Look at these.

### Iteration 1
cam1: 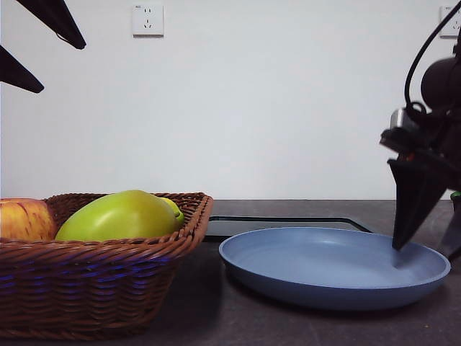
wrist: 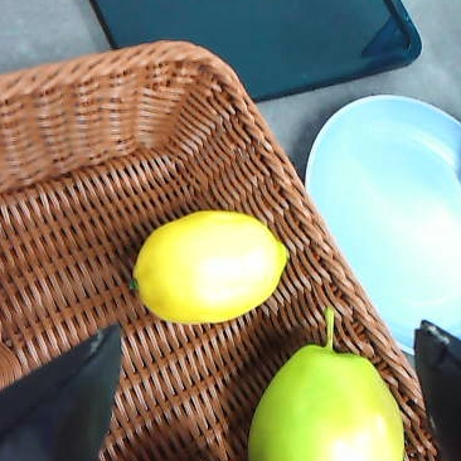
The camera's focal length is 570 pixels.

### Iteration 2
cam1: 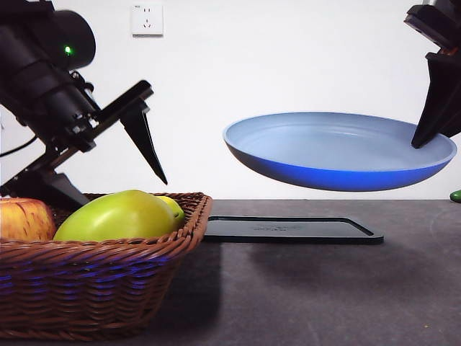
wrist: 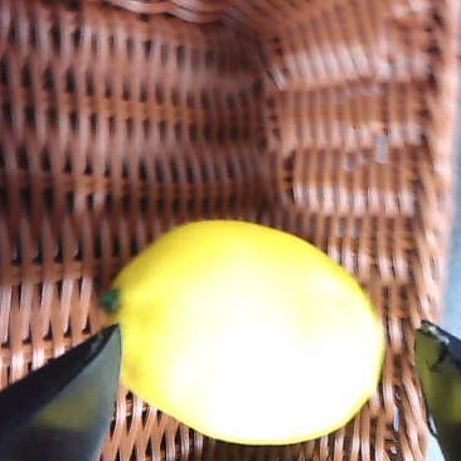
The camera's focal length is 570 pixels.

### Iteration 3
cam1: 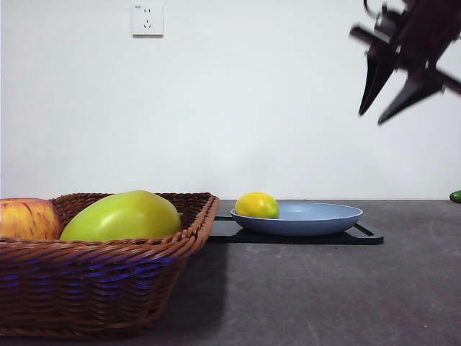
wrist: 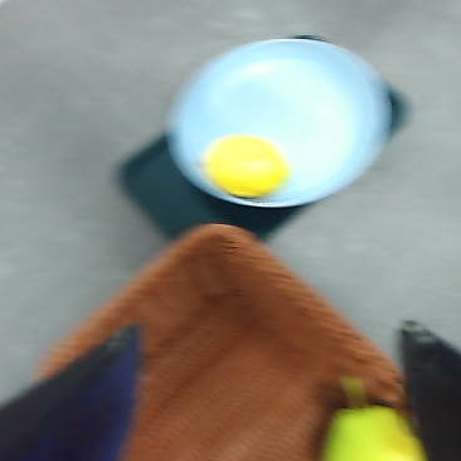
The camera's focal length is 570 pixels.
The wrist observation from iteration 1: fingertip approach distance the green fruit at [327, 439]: 95 mm.
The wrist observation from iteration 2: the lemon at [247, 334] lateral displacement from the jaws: Left 5 mm.
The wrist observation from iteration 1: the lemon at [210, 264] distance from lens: 274 mm.
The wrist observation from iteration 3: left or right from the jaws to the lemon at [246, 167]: Left.
